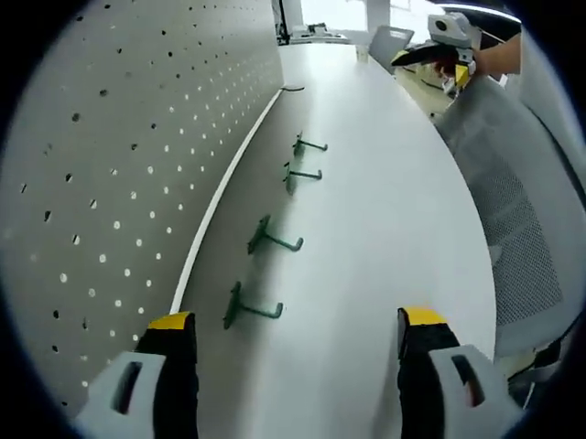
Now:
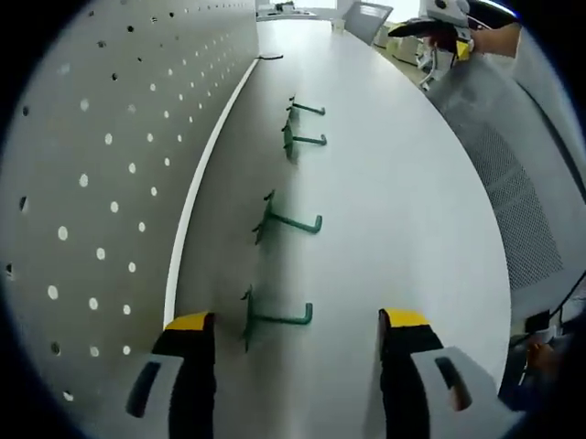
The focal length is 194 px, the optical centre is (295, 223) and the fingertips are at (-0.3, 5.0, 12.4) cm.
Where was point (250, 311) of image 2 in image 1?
[236, 301]
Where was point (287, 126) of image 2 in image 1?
[289, 162]
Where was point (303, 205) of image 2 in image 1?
[291, 228]
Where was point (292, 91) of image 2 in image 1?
[301, 128]
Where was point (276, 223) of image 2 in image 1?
[267, 241]
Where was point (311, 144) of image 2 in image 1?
[308, 179]
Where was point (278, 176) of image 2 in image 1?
[276, 204]
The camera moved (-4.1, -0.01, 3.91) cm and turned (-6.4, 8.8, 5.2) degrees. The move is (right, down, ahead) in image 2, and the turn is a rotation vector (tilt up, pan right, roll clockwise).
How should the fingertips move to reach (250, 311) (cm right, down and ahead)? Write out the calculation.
Match in image 1: (236, 301)
Lens distortion: small
Without the rotation = (236, 301) rotated by (6.4, -8.8, -5.2) degrees = (211, 287)
Shift in x = 211 − 250 = -39 px
Pixels from centre = 211 − 295 = -84 px
Depth = (focal length × move right − pixels from centre × move ahead) / shift = (194 × (-4.1) − (-84) × 3.91) / (-39) = (-795.4 − (-328.44)) / (-39) = -466.96 / (-39) = 12.0 cm
Right of the camera ≈ -3.0 cm
Down from the camera ≈ 6.0 cm
Offset = (right, down, depth) − fingertips = (-3.0, 6.0, 12.0) − (-0.3, 5.0, 12.4) = (-2.7, 1.0, -0.4) cm
Between the fingers? maybe
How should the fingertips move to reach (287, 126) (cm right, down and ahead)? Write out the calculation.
Match in image 1: (289, 162)
Lens distortion: small
Without the rotation = (289, 162) rotated by (6.4, -8.8, -5.2) degrees = (251, 138)
Shift in x = 251 − 287 = -36 px
Pixels from centre = 251 − 295 = -44 px
Depth = (focal length × move right − pixels from centre × move ahead) / shift = (194 × (-4.1) − (-44) × 3.91) / (-36) = (-795.4 − (-172.04)) / (-36) = -623.36 / (-36) = 17.3 cm
Right of the camera ≈ -0.7 cm
Down from the camera ≈ -9.5 cm
Offset = (right, down, depth) − fingertips = (-0.7, -9.5, 17.3) − (-0.3, 5.0, 12.4) = (-0.4, -14.5, 4.9) cm
Between the fingers? no
